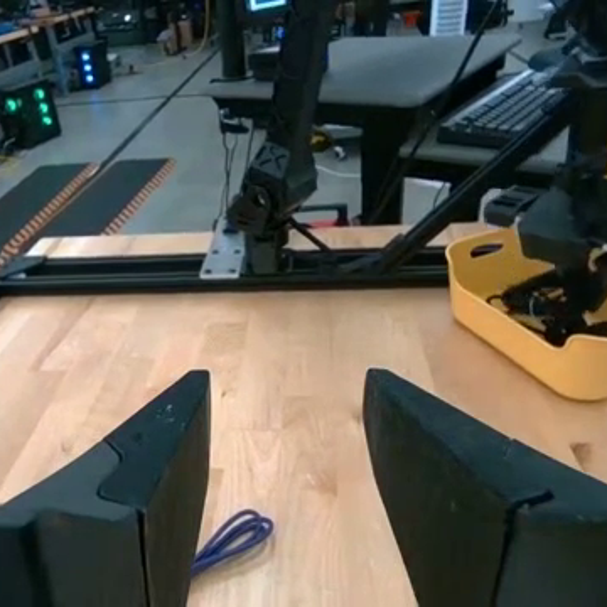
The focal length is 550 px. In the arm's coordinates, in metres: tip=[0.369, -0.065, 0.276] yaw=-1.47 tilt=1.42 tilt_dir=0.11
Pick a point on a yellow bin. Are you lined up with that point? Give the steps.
Yellow bin: at (596, 365)
Going straight down, the gripper lands: below the picture
Gap right in the picture ≈ 0.270 m
Gap up in the picture ≈ 0.283 m
Picture right, in the arm's axes = (cos(yaw), sin(yaw)) = (cos(-1.47), sin(-1.47)) = (0.101, -0.995)
Picture up, in the arm's axes = (-sin(yaw), cos(yaw)) = (0.995, 0.101)
Move = gap right × picture right + gap up × picture up = 0.270 × (0.101, -0.995) + 0.283 × (0.995, 0.101) = (0.309, -0.240) m
New position = tip + move = (0.369, -0.065) + (0.309, -0.240) = (0.678, -0.305) m
Distance to move = √(0.309² + (-0.240)²) = 0.391 m
Lined up (within 0.02 m)? 0.391 ≥ 0.02, so no
